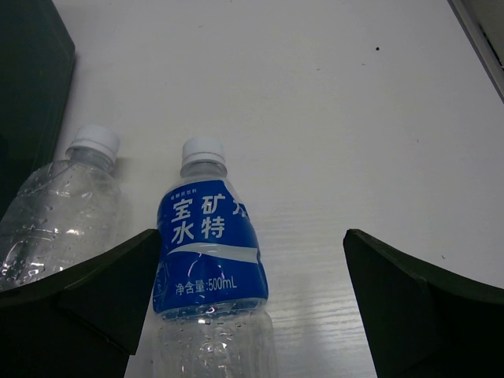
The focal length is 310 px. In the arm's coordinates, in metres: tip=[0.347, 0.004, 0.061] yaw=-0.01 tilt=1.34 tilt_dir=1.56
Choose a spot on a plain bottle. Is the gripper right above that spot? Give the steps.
Plain bottle: pixel (60, 220)
Spot straight below the gripper: (253, 253)
Gap right in the image ≈ -0.113 m
Gap up in the image ≈ 0.020 m
Image right, in the arm's axes = (cos(yaw), sin(yaw)) = (cos(-0.01), sin(-0.01)) = (1.000, -0.010)
Image up, in the arm's axes = (-sin(yaw), cos(yaw)) = (0.010, 1.000)
Move = gap right * image right + gap up * image up = -0.113 * (1.000, -0.010) + 0.020 * (0.010, 1.000) = (-0.113, 0.021) m
New position = tip + move = (0.347, 0.004) + (-0.113, 0.021) = (0.234, 0.025) m
Distance to move = sqrt((-0.113)^2 + 0.021^2) = 0.115 m
Lined up (within 0.02 m)? 0.115 >= 0.02, so no
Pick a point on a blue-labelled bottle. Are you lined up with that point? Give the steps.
Blue-labelled bottle: pixel (210, 287)
Spot straight below the gripper: (253, 253)
Gap right in the image ≈ -0.022 m
Gap up in the image ≈ -0.019 m
Image right, in the arm's axes = (cos(yaw), sin(yaw)) = (cos(-0.01), sin(-0.01)) = (1.000, -0.010)
Image up, in the arm's axes = (-sin(yaw), cos(yaw)) = (0.010, 1.000)
Move = gap right * image right + gap up * image up = -0.022 * (1.000, -0.010) + (-0.019) * (0.010, 1.000) = (-0.022, -0.019) m
New position = tip + move = (0.347, 0.004) + (-0.022, -0.019) = (0.325, -0.015) m
Distance to move = sqrt((-0.022)^2 + (-0.019)^2) = 0.029 m
Lined up (within 0.02 m)? 0.029 >= 0.02, so no
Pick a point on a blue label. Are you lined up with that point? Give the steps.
Blue label: pixel (210, 264)
Spot straight below the gripper: (253, 253)
Gap right in the image ≈ -0.022 m
Gap up in the image ≈ -0.008 m
Image right, in the arm's axes = (cos(yaw), sin(yaw)) = (cos(-0.01), sin(-0.01)) = (1.000, -0.010)
Image up, in the arm's axes = (-sin(yaw), cos(yaw)) = (0.010, 1.000)
Move = gap right * image right + gap up * image up = -0.022 * (1.000, -0.010) + (-0.008) * (0.010, 1.000) = (-0.022, -0.008) m
New position = tip + move = (0.347, 0.004) + (-0.022, -0.008) = (0.325, -0.004) m
Distance to move = sqrt((-0.022)^2 + (-0.008)^2) = 0.023 m
Lined up (within 0.02 m)? 0.023 >= 0.02, so no
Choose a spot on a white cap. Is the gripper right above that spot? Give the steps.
White cap: pixel (98, 138)
Spot straight below the gripper: (253, 253)
Gap right in the image ≈ -0.107 m
Gap up in the image ≈ 0.084 m
Image right, in the arm's axes = (cos(yaw), sin(yaw)) = (cos(-0.01), sin(-0.01)) = (1.000, -0.010)
Image up, in the arm's axes = (-sin(yaw), cos(yaw)) = (0.010, 1.000)
Move = gap right * image right + gap up * image up = -0.107 * (1.000, -0.010) + 0.084 * (0.010, 1.000) = (-0.106, 0.085) m
New position = tip + move = (0.347, 0.004) + (-0.106, 0.085) = (0.241, 0.089) m
Distance to move = sqrt((-0.106)^2 + 0.085^2) = 0.136 m
Lined up (within 0.02 m)? 0.136 >= 0.02, so no
